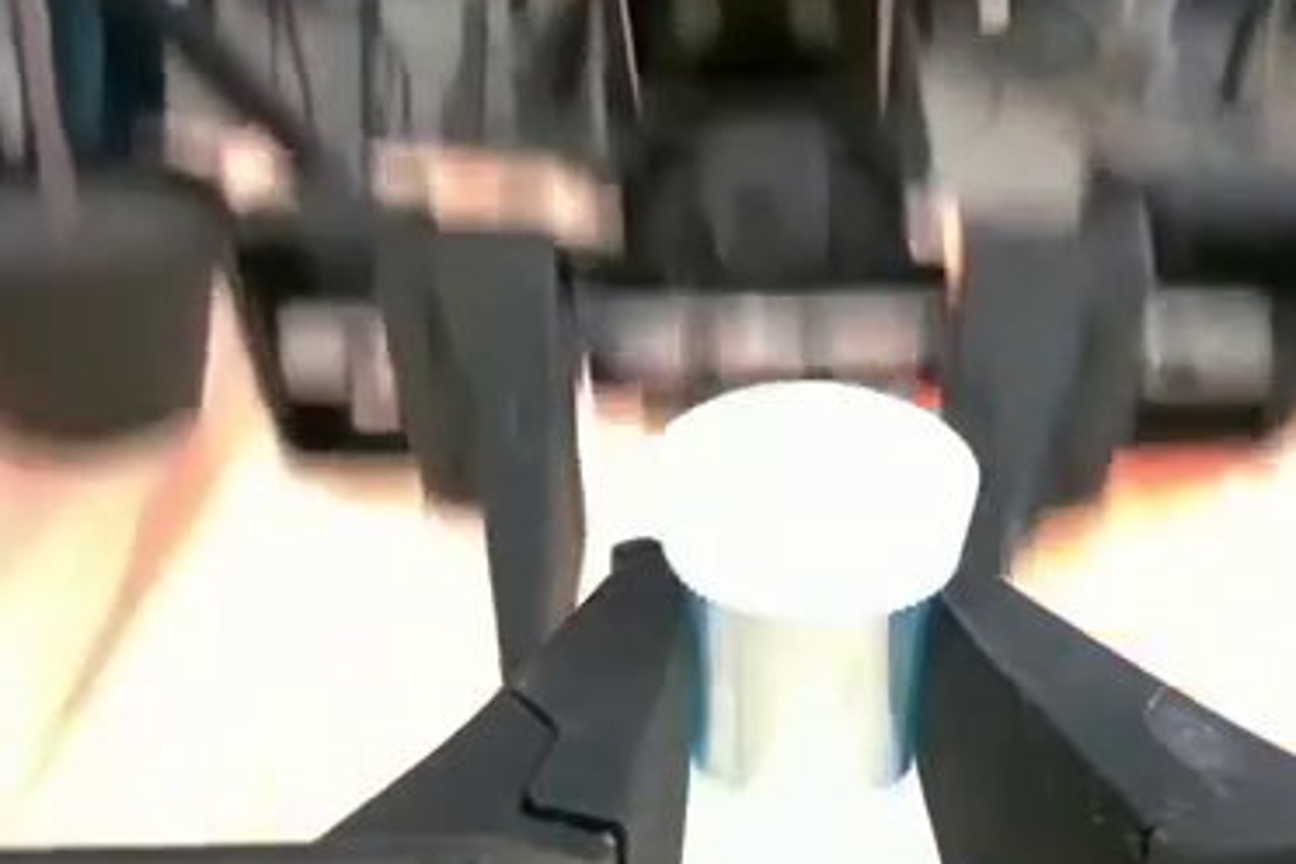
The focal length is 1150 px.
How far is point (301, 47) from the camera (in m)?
1.52
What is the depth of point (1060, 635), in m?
0.08
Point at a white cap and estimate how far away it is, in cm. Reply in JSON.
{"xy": [816, 472], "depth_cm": 9.0}
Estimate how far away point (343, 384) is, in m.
0.20
